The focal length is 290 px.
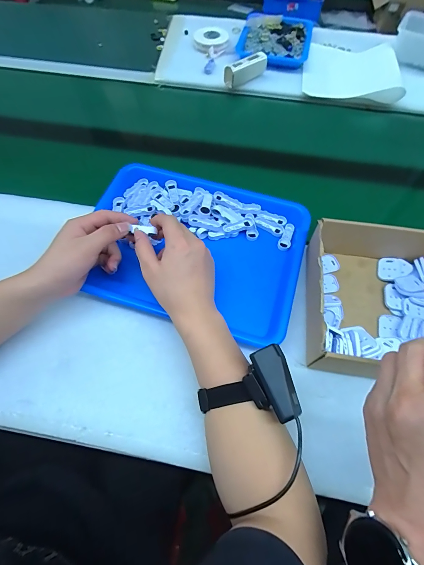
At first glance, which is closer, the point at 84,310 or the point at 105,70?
the point at 84,310

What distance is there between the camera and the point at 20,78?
0.731 metres

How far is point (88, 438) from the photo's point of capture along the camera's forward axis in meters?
0.334

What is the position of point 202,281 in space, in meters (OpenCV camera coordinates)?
(-0.012, -0.001, 0.336)

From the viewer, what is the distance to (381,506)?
0.218m

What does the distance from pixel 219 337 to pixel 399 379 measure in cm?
16.5

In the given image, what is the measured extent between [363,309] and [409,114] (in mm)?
534

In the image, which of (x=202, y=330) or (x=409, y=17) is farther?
(x=409, y=17)

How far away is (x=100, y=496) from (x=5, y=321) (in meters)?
0.272

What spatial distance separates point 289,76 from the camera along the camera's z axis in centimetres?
68.5

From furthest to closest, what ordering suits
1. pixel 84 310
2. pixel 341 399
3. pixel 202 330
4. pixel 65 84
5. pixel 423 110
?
pixel 65 84
pixel 423 110
pixel 84 310
pixel 341 399
pixel 202 330

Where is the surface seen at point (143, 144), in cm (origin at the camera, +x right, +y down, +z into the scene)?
(-14.6, -29.2, 60.3)

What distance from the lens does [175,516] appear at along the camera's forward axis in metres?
0.361

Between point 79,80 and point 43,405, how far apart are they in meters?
0.763

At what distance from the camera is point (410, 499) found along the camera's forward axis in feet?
0.659

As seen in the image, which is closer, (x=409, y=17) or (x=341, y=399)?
(x=341, y=399)

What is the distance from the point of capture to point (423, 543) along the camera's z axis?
0.194 m

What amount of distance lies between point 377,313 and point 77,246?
1.364 ft

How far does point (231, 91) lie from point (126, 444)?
29.09 inches

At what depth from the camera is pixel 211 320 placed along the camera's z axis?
32.2 centimetres

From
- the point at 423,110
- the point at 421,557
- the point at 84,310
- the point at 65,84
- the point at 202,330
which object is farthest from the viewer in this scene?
the point at 65,84

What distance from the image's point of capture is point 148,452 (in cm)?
32.8

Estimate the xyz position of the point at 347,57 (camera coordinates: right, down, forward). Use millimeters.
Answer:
(335, -557, 705)
